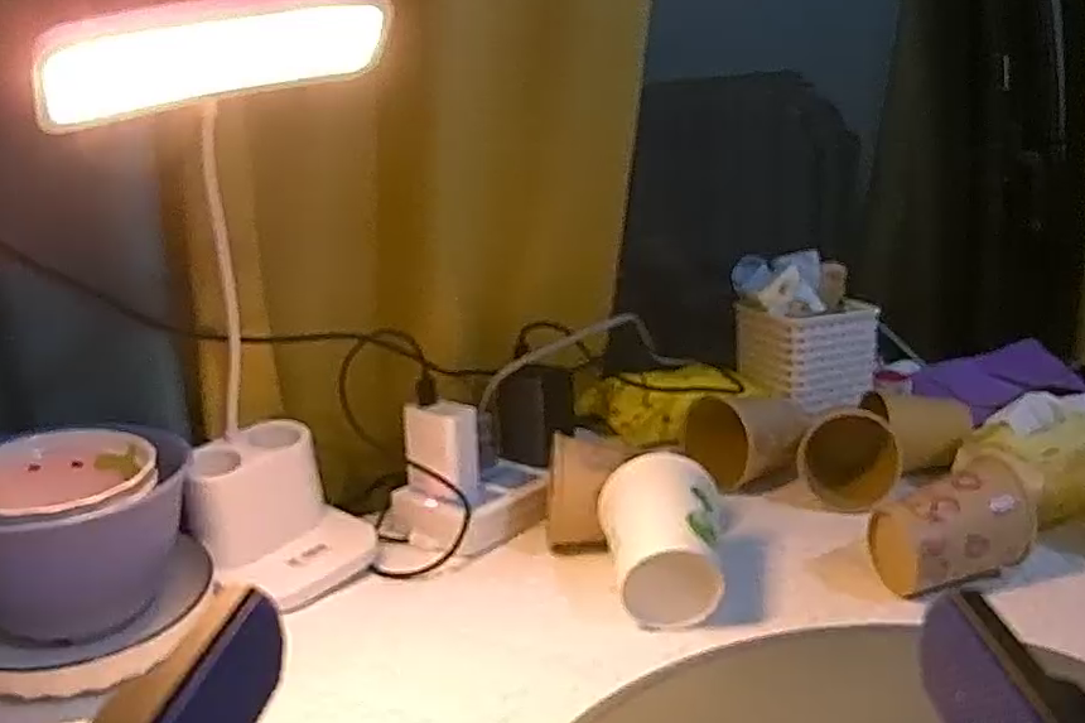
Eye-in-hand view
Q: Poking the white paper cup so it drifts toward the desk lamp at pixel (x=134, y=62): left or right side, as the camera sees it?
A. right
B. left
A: A. right
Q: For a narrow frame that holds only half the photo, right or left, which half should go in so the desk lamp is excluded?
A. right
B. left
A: A. right
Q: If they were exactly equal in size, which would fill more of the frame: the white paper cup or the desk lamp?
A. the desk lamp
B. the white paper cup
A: A. the desk lamp
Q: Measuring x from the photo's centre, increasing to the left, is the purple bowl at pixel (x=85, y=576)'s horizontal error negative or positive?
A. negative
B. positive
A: B. positive
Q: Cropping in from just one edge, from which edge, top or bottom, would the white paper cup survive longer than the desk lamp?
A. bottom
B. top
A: B. top
